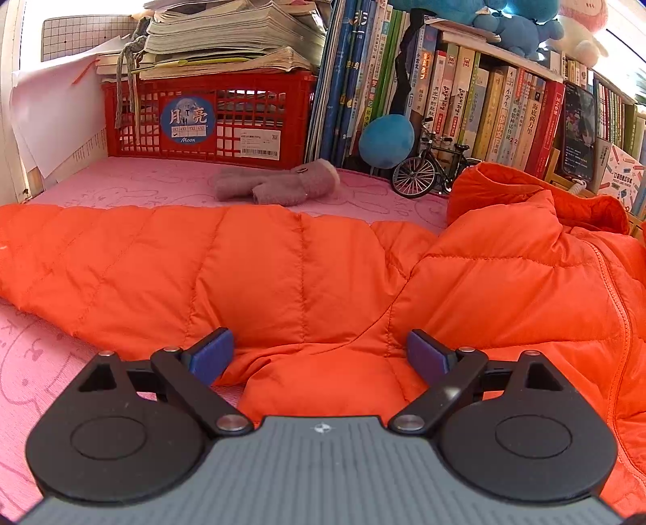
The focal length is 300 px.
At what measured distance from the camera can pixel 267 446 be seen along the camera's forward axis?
5.2cm

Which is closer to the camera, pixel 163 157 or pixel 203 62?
pixel 203 62

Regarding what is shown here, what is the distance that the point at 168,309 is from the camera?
0.138 m

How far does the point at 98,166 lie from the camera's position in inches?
14.75

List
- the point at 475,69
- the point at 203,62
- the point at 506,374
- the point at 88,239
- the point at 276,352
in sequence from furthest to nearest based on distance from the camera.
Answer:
1. the point at 475,69
2. the point at 203,62
3. the point at 88,239
4. the point at 276,352
5. the point at 506,374

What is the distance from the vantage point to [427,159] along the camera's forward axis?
0.370 m

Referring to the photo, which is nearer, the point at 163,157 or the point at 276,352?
the point at 276,352

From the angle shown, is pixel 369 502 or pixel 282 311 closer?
pixel 369 502

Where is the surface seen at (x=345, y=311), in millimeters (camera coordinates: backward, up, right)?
(-152, -26, 12)

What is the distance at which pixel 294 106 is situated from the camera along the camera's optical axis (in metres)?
0.350

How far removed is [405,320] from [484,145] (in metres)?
0.376

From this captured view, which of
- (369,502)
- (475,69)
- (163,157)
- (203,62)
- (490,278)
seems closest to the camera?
(369,502)

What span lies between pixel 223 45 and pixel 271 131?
0.450ft

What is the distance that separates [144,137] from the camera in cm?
40.3

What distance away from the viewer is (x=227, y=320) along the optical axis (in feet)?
0.459

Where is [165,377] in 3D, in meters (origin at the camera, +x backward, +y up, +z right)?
(-0.074, -0.033, -0.045)

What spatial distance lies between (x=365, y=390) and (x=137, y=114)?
1.539 ft

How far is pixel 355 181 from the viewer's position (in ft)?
1.257

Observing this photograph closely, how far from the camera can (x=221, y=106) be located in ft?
1.201

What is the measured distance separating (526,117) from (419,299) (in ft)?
1.282

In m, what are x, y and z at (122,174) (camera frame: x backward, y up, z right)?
(-0.351, 0.125, -0.285)

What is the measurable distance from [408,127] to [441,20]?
0.161m

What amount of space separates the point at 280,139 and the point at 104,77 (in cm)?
35.0
